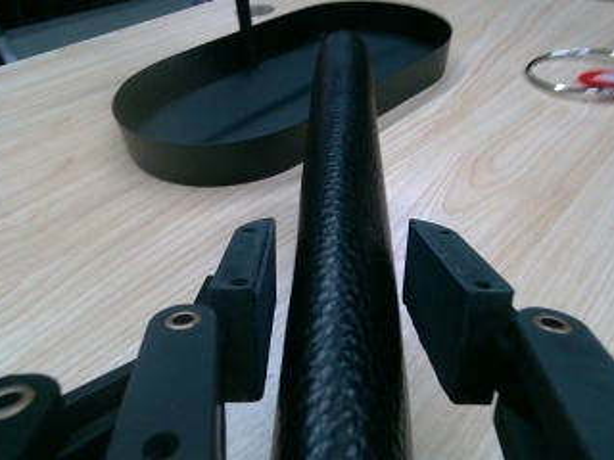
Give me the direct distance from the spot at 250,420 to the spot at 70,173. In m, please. 0.214
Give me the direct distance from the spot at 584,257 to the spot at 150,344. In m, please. 0.212
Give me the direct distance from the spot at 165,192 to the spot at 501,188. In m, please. 0.202
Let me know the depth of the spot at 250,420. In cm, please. 15.3
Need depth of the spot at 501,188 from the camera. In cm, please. 24.5
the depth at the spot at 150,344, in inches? 2.5
